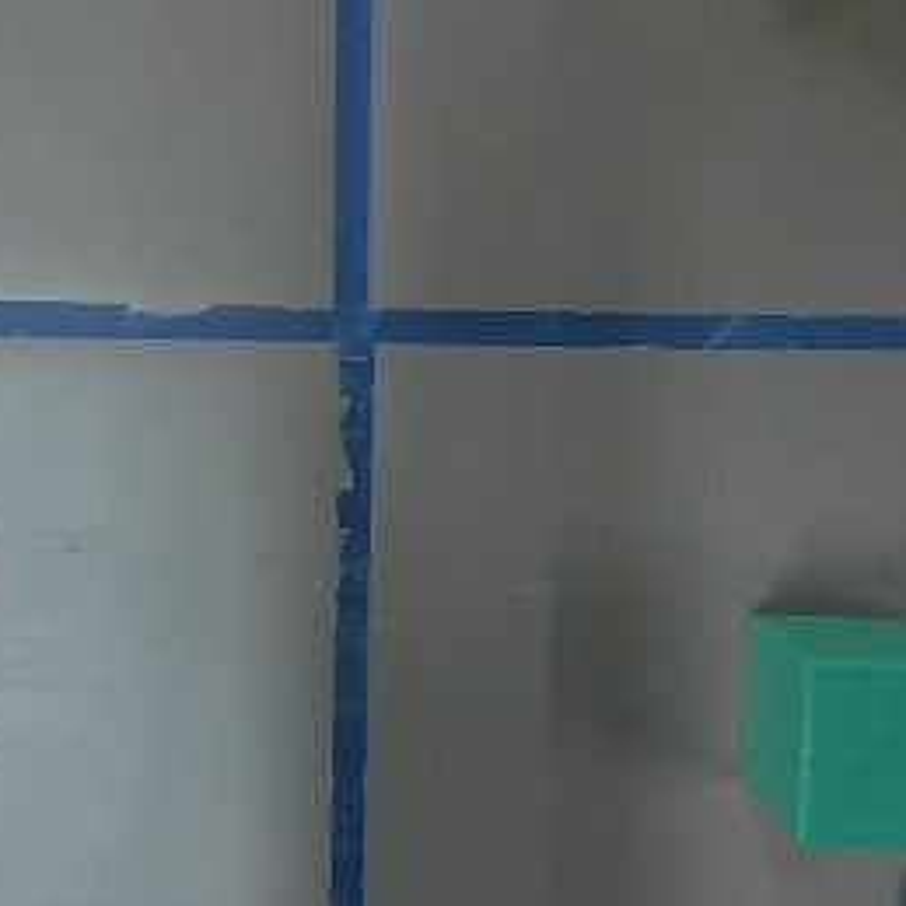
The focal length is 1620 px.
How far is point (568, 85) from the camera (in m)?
0.453
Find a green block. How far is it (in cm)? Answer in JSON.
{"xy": [865, 704], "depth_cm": 41.5}
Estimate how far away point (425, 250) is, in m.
0.456
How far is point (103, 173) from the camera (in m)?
0.454
